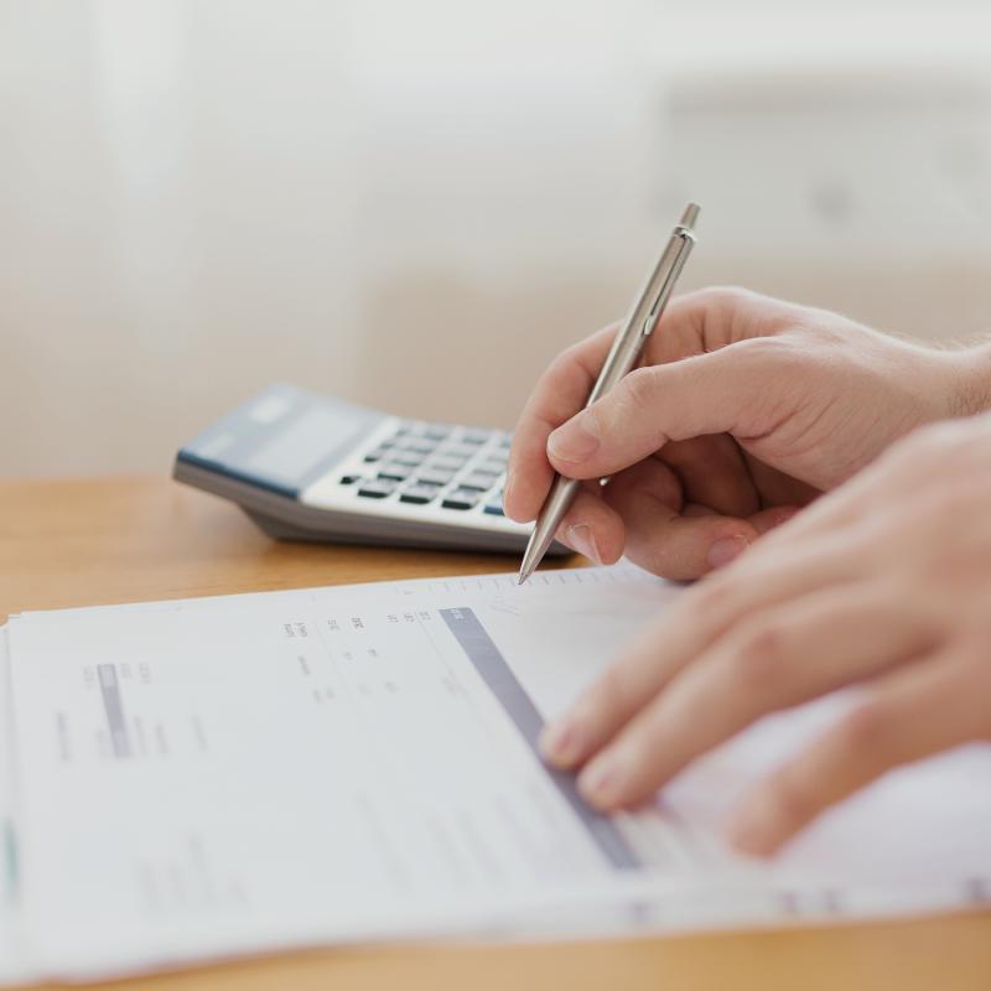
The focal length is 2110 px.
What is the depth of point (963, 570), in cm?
49.0
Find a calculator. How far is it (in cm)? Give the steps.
Location: (356, 473)
Endpoints: (185, 447), (567, 551)
Apparent size = √((567 - 185)² + (551 - 447)²) = 396 px
Real size ≈ 13.4 cm
Distance = focal length × real size / apparent size = 2110 × 13.4 / 396 = 71.4 cm
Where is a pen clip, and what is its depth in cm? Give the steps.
Location: (669, 279)
Endpoints: (646, 336), (689, 228)
Apparent size = √((689 - 646)² + (336 - 228)²) = 116 px
Real size ≈ 3.7 cm
Distance = focal length × real size / apparent size = 2110 × 3.7 / 116 = 67.3 cm
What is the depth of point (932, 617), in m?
0.487
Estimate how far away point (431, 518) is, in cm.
68.5
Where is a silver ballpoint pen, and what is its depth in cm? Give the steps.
Location: (616, 371)
Endpoints: (519, 582), (694, 203)
Apparent size = √((694 - 519)² + (582 - 203)²) = 417 px
Real size ≈ 13.2 cm
Distance = focal length × real size / apparent size = 2110 × 13.2 / 417 = 66.8 cm
